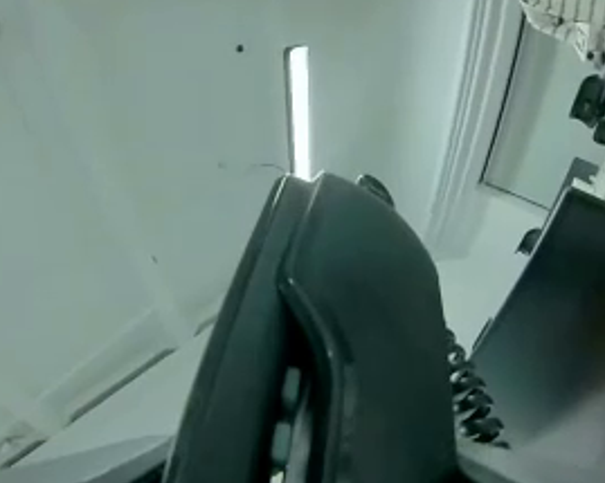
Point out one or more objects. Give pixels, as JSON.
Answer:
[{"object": "telephone", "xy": [327, 365]}]

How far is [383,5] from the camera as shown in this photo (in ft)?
9.724

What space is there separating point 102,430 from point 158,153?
2.489 metres

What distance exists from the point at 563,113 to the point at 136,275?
4.001 meters

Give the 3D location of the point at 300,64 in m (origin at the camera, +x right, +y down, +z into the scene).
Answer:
(-0.013, -1.208, 2.205)

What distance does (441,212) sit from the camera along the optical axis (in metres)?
3.517

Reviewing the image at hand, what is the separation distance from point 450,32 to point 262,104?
5.964ft

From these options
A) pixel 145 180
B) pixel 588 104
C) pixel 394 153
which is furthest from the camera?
pixel 394 153

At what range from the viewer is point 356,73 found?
3517 millimetres

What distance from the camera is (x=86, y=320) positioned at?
2.432 m

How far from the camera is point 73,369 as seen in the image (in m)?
2.425

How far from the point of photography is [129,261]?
2.526 m

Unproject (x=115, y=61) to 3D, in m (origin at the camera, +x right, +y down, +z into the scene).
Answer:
(-1.150, -1.145, 1.867)

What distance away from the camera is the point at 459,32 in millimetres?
2671

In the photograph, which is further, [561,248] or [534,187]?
[534,187]

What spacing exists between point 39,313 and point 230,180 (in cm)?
191.0

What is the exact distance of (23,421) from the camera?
7.100 ft

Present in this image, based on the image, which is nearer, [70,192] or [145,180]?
[70,192]
